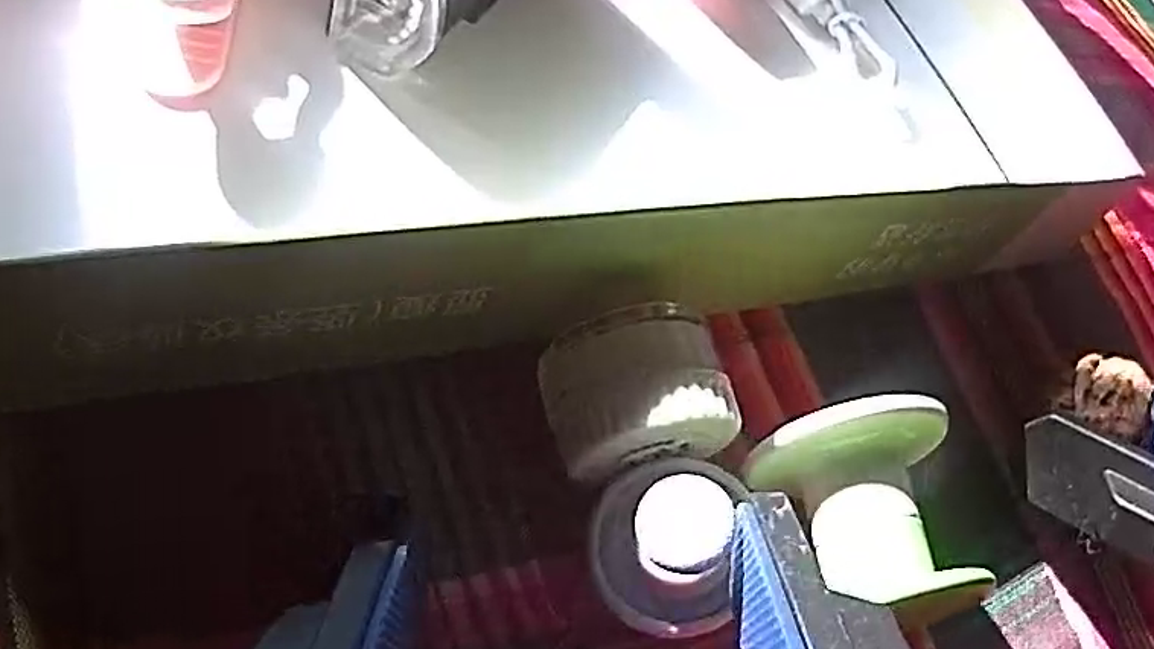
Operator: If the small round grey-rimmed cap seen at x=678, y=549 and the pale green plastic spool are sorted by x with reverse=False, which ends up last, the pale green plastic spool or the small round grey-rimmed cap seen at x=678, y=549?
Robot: The pale green plastic spool
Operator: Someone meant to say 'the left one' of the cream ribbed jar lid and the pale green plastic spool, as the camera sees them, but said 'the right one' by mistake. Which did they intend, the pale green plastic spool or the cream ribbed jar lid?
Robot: The cream ribbed jar lid
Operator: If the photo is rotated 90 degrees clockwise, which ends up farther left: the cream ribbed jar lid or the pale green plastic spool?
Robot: The pale green plastic spool
